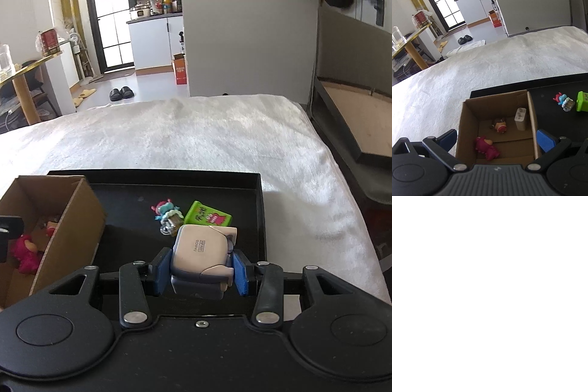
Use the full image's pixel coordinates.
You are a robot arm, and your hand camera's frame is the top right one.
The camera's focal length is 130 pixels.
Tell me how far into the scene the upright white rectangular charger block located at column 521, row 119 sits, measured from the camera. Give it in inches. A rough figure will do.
10 inches.
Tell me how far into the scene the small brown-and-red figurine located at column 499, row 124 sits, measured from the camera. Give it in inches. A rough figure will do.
12 inches.
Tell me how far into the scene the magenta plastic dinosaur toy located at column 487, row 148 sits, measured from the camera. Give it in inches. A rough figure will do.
10 inches.
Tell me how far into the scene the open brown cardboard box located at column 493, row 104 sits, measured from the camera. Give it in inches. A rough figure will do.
11 inches.
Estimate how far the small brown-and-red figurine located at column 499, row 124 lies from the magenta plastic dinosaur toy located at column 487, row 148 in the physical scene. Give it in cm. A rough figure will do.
6 centimeters.
